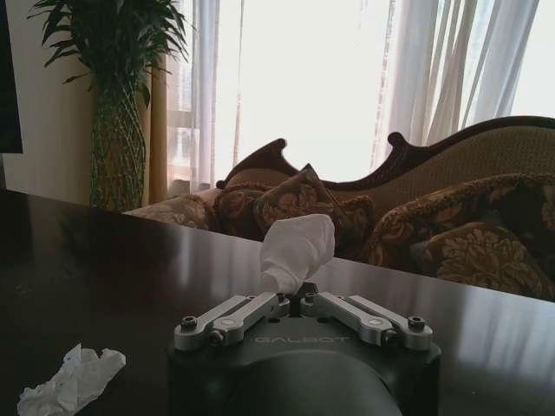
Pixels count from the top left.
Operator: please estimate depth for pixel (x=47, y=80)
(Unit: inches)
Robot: 89.8 in
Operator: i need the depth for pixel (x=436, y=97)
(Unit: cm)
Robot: 197.5 cm
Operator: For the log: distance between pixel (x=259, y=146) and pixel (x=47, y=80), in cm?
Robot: 150.7 cm
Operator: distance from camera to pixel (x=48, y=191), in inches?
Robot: 93.3 in
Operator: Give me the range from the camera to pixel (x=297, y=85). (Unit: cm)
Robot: 222.2 cm
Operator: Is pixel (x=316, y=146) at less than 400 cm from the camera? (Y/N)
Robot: Y
